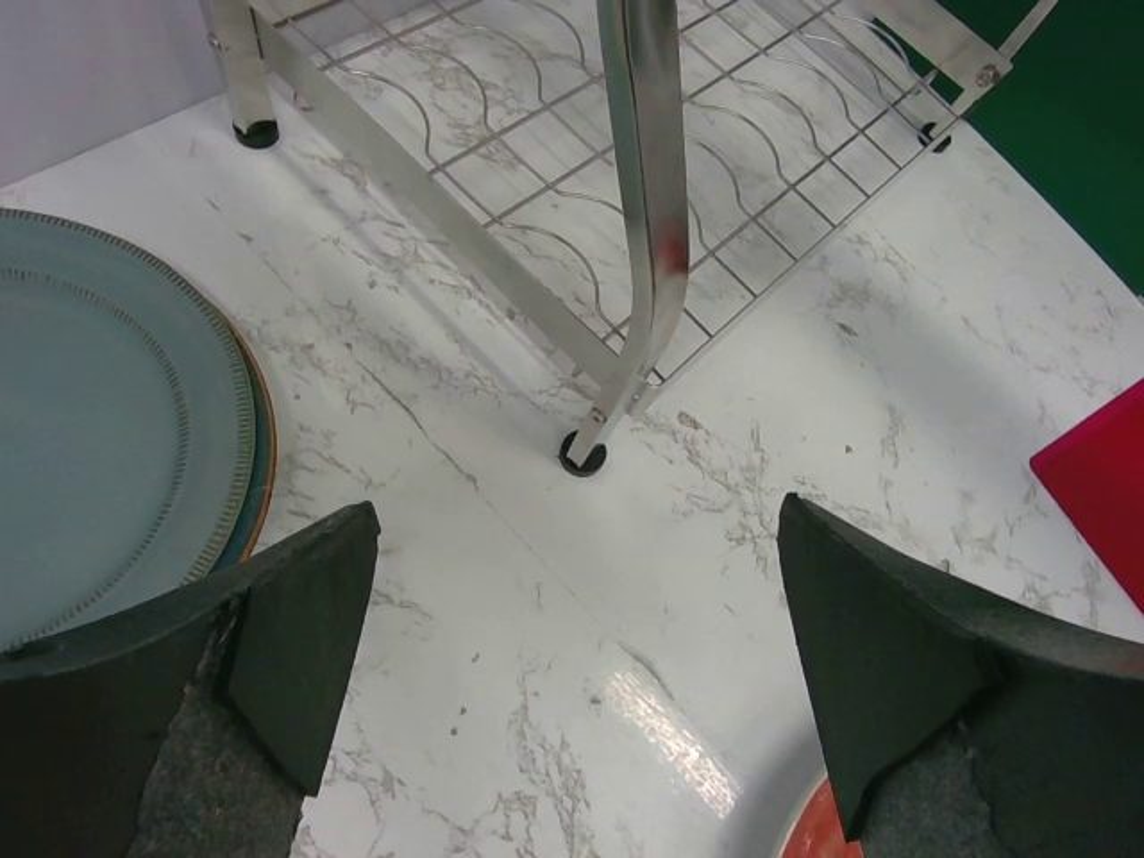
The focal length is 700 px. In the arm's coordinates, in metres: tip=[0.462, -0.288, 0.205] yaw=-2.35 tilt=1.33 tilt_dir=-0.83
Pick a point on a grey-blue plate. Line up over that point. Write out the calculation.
Grey-blue plate: pixel (126, 383)
Going straight down, the gripper lands at: (501, 648)
Gap right in the image ≈ -0.169 m
Gap up in the image ≈ 0.101 m
Image right, in the arm's axes = (cos(yaw), sin(yaw)) = (cos(-2.35), sin(-2.35)) = (-0.703, -0.711)
Image up, in the arm's axes = (-sin(yaw), cos(yaw)) = (0.711, -0.703)
Move = gap right * image right + gap up * image up = -0.169 * (-0.703, -0.711) + 0.101 * (0.711, -0.703) = (0.191, 0.049) m
Goal = tip + move = (0.462, -0.288) + (0.191, 0.049) = (0.653, -0.239) m
Length of the move = sqrt(0.191^2 + 0.049^2) = 0.197 m
Lined up before the move (within 0.02 m)? 0.197 >= 0.02, so no
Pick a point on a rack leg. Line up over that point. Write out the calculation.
Rack leg: pixel (236, 31)
Going straight down, the gripper lands at: (501, 648)
Gap right in the image ≈ -0.148 m
Gap up in the image ≈ 0.275 m
Image right, in the arm's axes = (cos(yaw), sin(yaw)) = (cos(-2.35), sin(-2.35)) = (-0.703, -0.711)
Image up, in the arm's axes = (-sin(yaw), cos(yaw)) = (0.711, -0.703)
Move = gap right * image right + gap up * image up = -0.148 * (-0.703, -0.711) + 0.275 * (0.711, -0.703) = (0.300, -0.088) m
Goal = tip + move = (0.462, -0.288) + (0.300, -0.088) = (0.762, -0.376) m
Length of the move = sqrt(0.300^2 + (-0.088)^2) = 0.313 m
Lined up before the move (within 0.02 m)? 0.313 >= 0.02, so no
